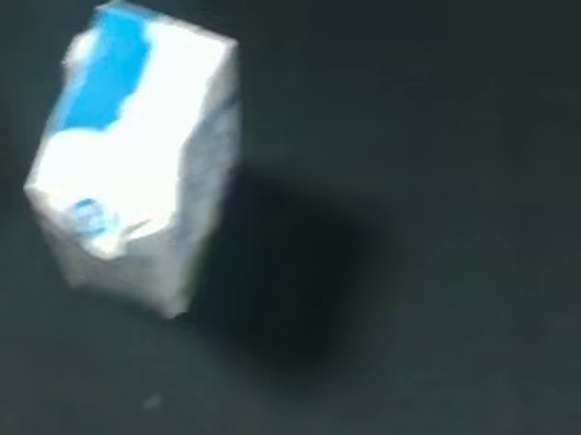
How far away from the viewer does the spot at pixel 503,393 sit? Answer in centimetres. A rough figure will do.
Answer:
47 centimetres
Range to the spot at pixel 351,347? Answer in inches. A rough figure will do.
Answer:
19 inches
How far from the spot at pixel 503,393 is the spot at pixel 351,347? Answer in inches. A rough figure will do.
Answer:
2 inches
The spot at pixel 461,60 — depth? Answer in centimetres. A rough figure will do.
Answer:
52 centimetres
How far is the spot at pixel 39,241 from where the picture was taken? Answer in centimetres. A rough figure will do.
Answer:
48 centimetres
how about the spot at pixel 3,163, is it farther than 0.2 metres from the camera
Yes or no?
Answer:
Yes
